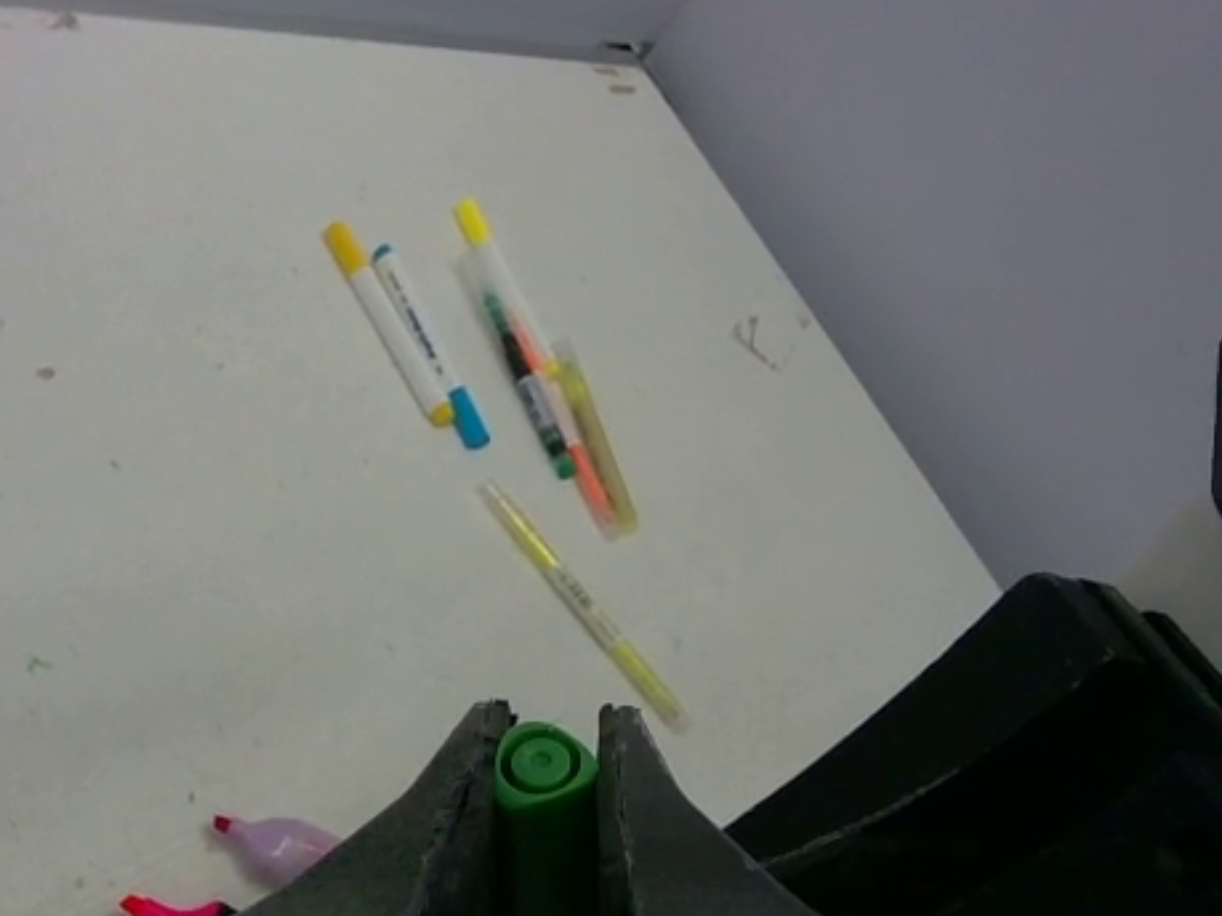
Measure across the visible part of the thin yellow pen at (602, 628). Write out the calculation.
True size ≈ 15.2 cm
Endpoints: (482, 484), (683, 725)
Size in pixels = √((683 − 482)² + (725 − 484)²) = 314 px
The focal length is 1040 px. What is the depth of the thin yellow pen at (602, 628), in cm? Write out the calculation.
Depth = focal length × true size / size in pixels = 1040 × 15.2 / 314 = 50.3 cm
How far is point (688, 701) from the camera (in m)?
0.514
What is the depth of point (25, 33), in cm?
48.9
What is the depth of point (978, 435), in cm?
77.2
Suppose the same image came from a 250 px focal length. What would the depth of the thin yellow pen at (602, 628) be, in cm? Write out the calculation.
Depth = focal length × true size / size in pixels = 250 × 15.2 / 314 = 12.1 cm
